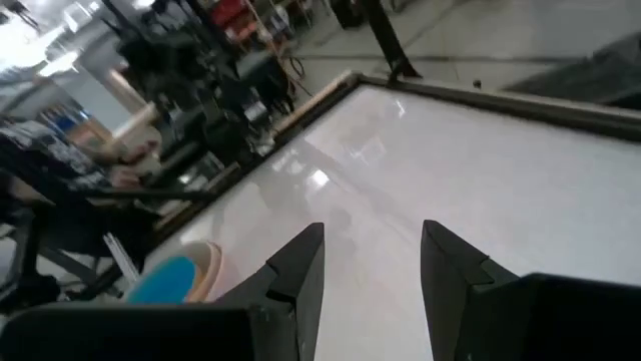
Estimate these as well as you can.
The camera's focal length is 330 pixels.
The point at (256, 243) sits 61 centimeters from the camera.
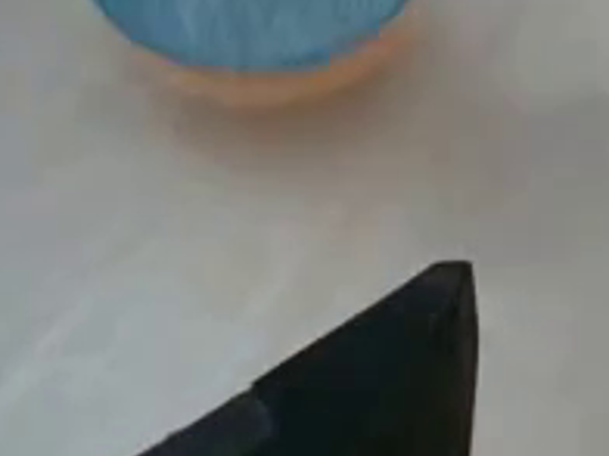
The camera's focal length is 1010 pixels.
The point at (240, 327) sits 38 centimeters from the camera.
